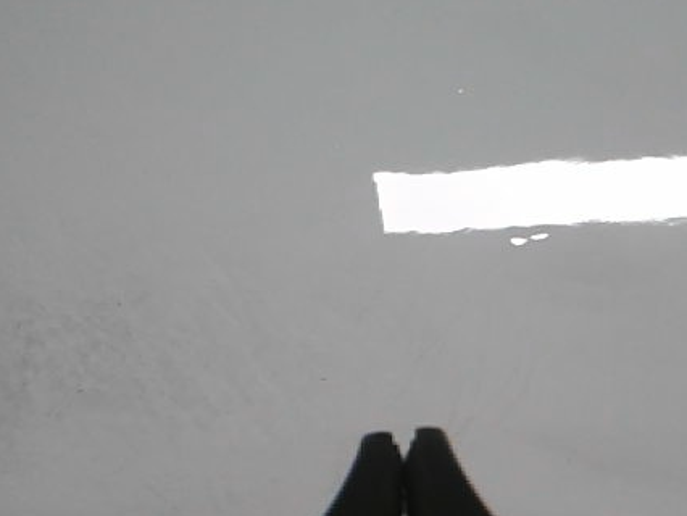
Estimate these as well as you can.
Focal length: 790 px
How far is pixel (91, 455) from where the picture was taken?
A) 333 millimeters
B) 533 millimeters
A

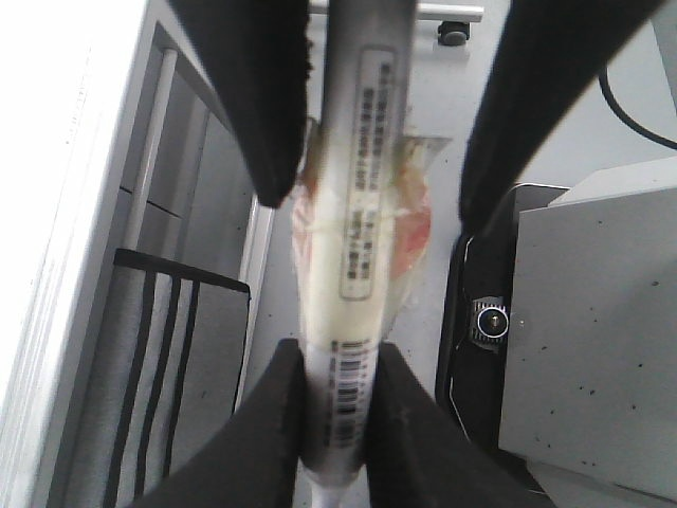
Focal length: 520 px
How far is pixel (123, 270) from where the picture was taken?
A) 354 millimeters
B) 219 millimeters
A

